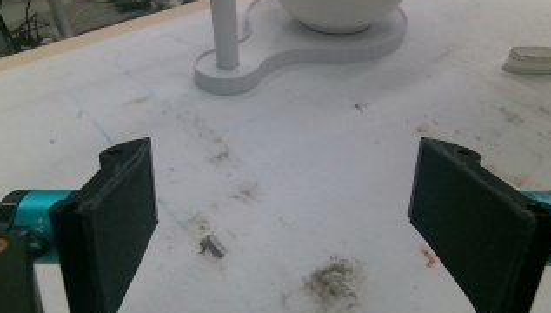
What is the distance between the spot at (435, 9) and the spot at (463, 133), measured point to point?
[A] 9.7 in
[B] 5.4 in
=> A
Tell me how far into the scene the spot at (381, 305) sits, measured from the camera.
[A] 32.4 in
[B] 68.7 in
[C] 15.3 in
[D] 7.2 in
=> D
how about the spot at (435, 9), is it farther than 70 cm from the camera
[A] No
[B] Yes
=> A
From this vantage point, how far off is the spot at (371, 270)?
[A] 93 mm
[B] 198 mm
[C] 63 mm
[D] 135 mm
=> B
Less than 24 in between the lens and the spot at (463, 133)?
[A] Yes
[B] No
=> A
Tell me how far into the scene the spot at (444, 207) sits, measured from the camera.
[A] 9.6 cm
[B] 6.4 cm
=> A
